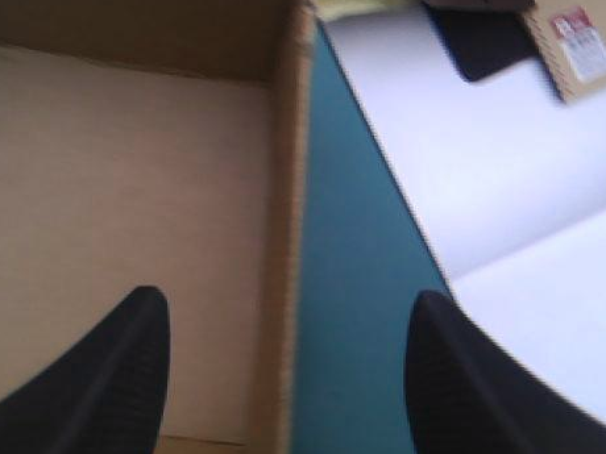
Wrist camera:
Input: how far apart the surface at [340, 242] and the surface at [390, 42]
Roughly is fine.
Output: 19 cm.
Input: how far apart the surface at [593, 320] and the surface at [86, 403]
Roughly is fine.
Output: 41 cm.
Input: how far apart the surface at [235, 174] and the surface at [556, 292]
Roughly is fine.
Output: 24 cm.
